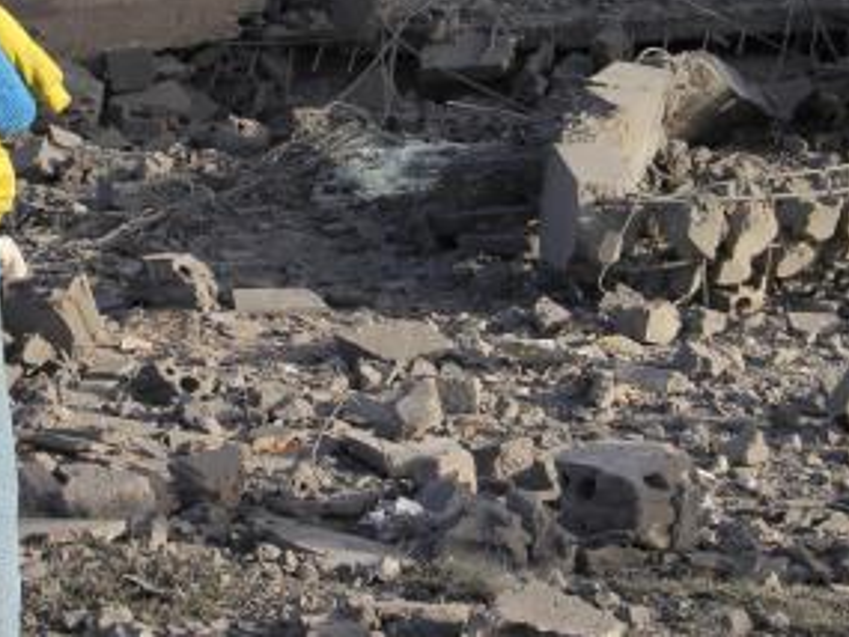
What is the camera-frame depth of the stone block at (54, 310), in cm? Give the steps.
Opposite edges: (2, 317), (103, 317)
Actual span across the line of sight ≈ 31.7 cm
Apparent span = 103 − 2 = 101 px
Focal length ≈ 2620 px
Depth = focal length × actual span ÷ apparent span = 2620 × 31.7 ÷ 101 = 822.3 cm
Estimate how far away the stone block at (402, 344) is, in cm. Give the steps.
Opposite edges: (338, 341), (453, 342)
Actual span across the line of sight ≈ 36.6 cm
Apparent span = √((453 − 338)² + (342 − 341)²) = 115 px
Depth = focal length × actual span ÷ apparent span = 2620 × 36.6 ÷ 115 = 833.8 cm
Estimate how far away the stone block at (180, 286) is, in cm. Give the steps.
Opposite edges: (130, 278), (219, 284)
Actual span across the line of sight ≈ 31.3 cm
Apparent span = √((219 − 130)² + (284 − 278)²) = 89 px
Depth = focal length × actual span ÷ apparent span = 2620 × 31.3 ÷ 89 = 921.4 cm
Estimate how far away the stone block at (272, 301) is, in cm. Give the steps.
Opposite edges: (229, 303), (324, 300)
Actual span across the line of sight ≈ 33.5 cm
Apparent span = √((324 − 229)² + (303 − 300)²) = 95 px
Depth = focal length × actual span ÷ apparent span = 2620 × 33.5 ÷ 95 = 923.9 cm
